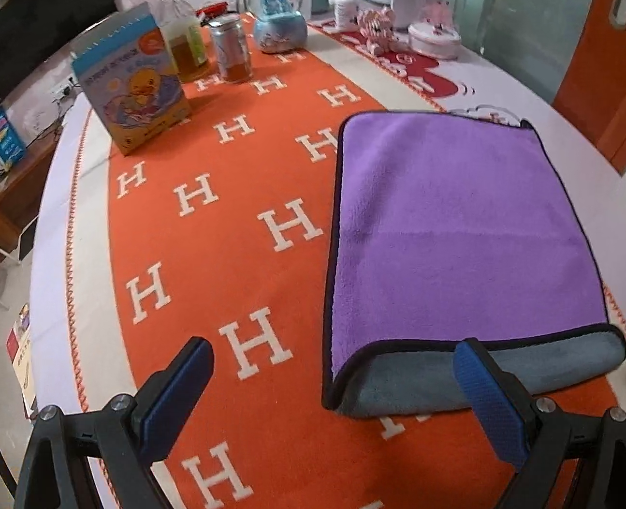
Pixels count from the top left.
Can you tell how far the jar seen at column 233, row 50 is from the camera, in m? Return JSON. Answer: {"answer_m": 0.359}
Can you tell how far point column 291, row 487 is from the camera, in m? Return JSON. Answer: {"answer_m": 0.165}
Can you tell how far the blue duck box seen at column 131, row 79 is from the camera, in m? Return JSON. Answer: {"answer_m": 0.279}
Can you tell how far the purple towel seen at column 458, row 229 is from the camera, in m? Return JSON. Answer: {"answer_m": 0.246}
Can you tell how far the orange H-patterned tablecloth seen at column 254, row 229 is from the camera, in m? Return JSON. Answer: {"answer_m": 0.270}
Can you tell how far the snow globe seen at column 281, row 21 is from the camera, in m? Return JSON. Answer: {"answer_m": 0.401}
